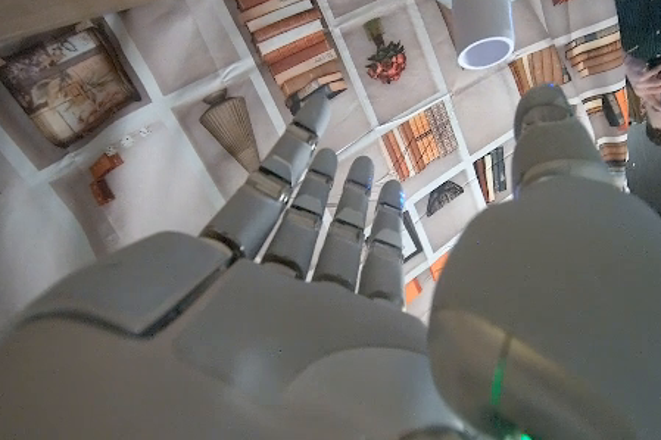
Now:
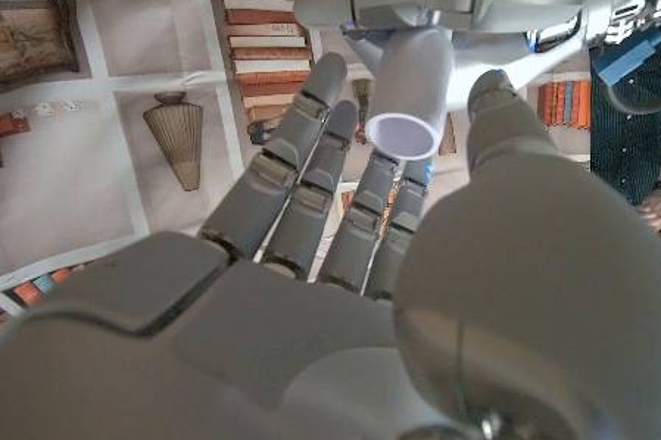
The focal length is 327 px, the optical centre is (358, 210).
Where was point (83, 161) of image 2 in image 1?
[167, 175]
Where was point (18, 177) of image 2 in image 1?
[128, 202]
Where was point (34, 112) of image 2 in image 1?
[121, 146]
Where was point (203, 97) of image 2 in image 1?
[242, 88]
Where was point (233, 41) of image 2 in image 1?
[250, 26]
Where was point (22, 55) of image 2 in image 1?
[95, 101]
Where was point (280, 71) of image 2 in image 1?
[298, 39]
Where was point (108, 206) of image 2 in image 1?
[197, 207]
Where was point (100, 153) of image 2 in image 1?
[178, 164]
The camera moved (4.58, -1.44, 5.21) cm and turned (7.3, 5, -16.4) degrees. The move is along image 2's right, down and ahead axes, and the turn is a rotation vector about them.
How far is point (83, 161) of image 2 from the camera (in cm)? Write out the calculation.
In image 1: (167, 175)
Lens distortion: small
Corrected for the turn = (167, 175) rotated by (-7.3, -5, 16.4) degrees = (143, 157)
Parallax in x = 143 − 83 = 60 px
Pixels from centre = 143 − 358 = -215 px
Depth = (focal length × move right − pixels from centre × move ahead) ÷ parallax = (327 × 4.58 − (-215) × 5.21) ÷ 60 = (1497.66 − (-1120.15)) ÷ 60 = 2617.81 ÷ 60 = 43.6 cm
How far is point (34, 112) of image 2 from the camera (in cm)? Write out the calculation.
In image 1: (121, 146)
Lens distortion: small, but non-square pixels can throw off triangulation
Depth ≈ 40.2 cm
